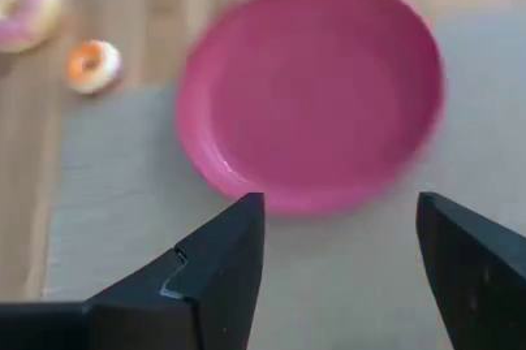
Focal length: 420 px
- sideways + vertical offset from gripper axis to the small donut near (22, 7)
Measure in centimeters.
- 28.0 cm left, then 4.0 cm up
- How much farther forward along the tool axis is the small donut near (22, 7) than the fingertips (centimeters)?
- 31.6 cm
